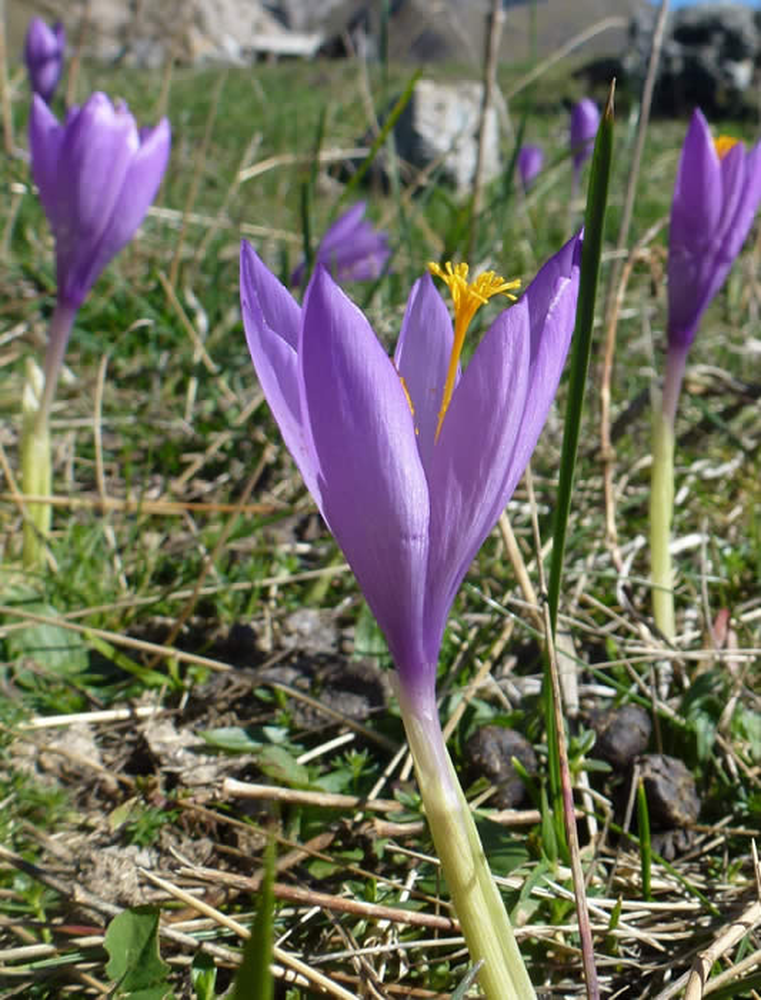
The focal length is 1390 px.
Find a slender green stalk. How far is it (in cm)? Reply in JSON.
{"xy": [577, 405], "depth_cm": 16.5}
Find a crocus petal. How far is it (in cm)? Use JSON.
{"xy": [367, 465], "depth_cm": 15.2}
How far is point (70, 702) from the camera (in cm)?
23.8
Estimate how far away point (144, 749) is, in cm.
23.0
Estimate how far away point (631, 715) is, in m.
0.227
